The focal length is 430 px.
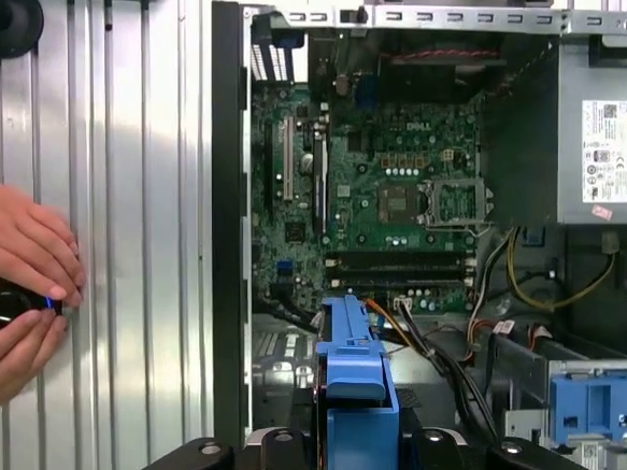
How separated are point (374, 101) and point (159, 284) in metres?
0.306

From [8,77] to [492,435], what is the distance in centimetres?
60.8

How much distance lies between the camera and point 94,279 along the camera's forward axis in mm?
477

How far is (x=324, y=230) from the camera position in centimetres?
39.1

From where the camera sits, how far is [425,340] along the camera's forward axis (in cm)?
41.3

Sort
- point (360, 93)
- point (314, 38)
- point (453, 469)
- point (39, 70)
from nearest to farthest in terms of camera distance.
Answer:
1. point (453, 469)
2. point (314, 38)
3. point (360, 93)
4. point (39, 70)

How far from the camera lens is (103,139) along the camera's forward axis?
1.563 feet

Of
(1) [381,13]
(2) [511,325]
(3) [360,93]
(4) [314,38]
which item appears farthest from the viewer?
(3) [360,93]

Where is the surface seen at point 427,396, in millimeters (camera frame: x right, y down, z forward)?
(130, 183, 476)

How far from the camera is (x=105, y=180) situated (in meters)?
0.476

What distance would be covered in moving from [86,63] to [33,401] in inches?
14.93

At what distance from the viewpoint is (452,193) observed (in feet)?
1.504

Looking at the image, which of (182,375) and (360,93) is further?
(182,375)

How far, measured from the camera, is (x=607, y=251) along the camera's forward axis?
385mm

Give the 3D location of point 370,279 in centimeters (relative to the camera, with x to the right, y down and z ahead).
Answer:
(6.0, 4.7, 44.9)

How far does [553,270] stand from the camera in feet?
1.539

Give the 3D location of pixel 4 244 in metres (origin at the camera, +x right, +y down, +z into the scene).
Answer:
(-0.303, 0.010, 0.421)

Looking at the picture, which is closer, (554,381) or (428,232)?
(554,381)

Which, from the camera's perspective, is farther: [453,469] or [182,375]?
[182,375]

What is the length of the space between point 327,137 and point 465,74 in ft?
0.419

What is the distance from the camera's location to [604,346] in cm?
37.8

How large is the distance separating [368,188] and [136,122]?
0.874 ft

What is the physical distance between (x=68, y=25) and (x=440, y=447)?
55.7cm
